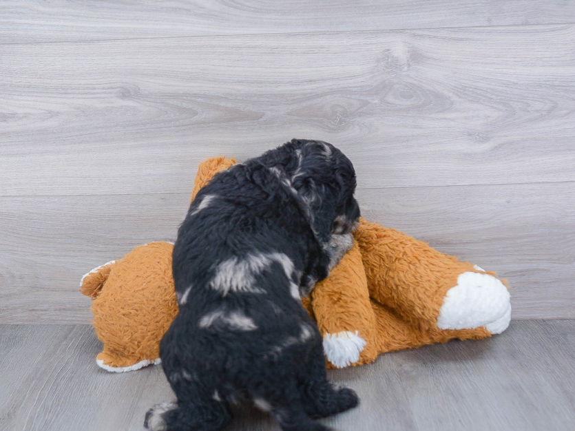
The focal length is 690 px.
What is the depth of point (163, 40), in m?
0.795
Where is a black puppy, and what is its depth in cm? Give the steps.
Position in the image: (257, 292)
Endpoints: (224, 427), (295, 140)
Size in pixels = sqrt((295 - 224)^2 + (427 - 140)^2) = 296 px
Real size: about 27.1 cm
Depth = focal length * real size / size in pixels = 690 * 27.1 / 296 = 63.2 cm
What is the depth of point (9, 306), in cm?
89.4
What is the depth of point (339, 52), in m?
0.778
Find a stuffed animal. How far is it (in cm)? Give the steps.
Position in the image: (339, 305)
Endpoints: (80, 291), (507, 295)
Size in pixels = sqrt((507 - 80)^2 + (295 - 291)^2) = 427 px
Real size: about 45.9 cm
Depth = focal length * real size / size in pixels = 690 * 45.9 / 427 = 74.2 cm
